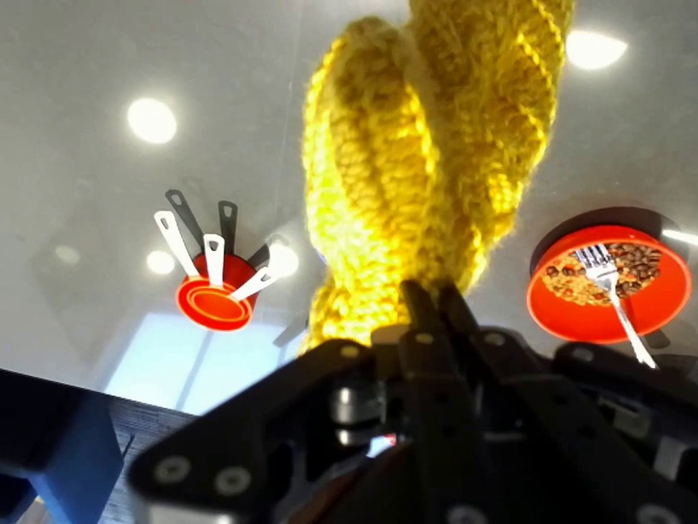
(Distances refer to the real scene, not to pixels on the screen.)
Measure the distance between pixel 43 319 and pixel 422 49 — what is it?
710mm

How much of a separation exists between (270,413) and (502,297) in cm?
52.7

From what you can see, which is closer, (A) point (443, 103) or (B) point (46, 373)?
(A) point (443, 103)

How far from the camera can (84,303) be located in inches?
27.00

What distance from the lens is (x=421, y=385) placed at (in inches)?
3.98

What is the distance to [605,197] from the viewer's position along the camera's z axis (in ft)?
1.62

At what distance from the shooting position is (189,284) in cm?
57.5

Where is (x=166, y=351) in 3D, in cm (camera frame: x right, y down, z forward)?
(-25.2, 12.4, 73.3)

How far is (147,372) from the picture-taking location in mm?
773

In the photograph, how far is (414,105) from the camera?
0.556ft

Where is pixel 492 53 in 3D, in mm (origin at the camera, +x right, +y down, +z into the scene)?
(51, -73, 190)

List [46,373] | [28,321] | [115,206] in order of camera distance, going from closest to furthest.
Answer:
1. [115,206]
2. [28,321]
3. [46,373]

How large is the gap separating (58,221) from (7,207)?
0.188 ft

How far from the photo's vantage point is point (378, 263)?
0.17 m

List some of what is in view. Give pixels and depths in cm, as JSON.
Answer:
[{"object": "yellow cloth", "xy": [438, 159], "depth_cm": 16.9}, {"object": "fork", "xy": [601, 271], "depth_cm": 53.2}]

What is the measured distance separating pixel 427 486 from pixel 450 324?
7.1 cm

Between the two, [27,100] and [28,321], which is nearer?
[27,100]

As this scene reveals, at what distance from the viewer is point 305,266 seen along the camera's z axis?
59.6 cm
